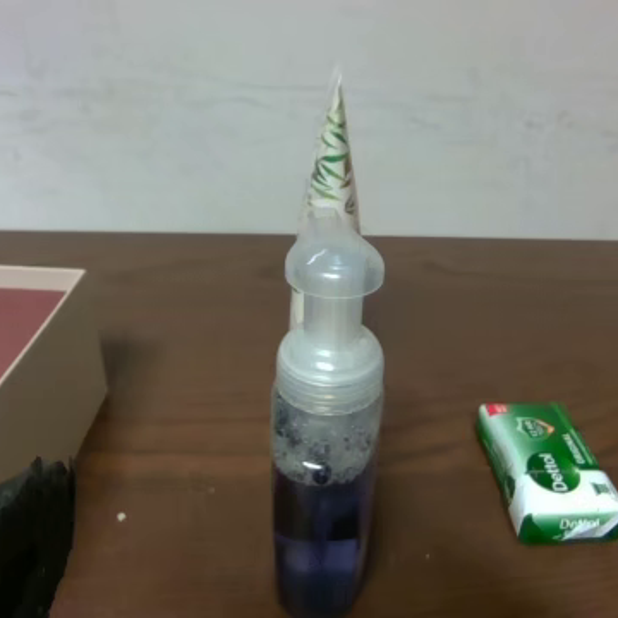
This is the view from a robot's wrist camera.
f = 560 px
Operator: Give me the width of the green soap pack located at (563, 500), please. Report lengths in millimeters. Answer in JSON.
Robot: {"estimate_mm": 54}
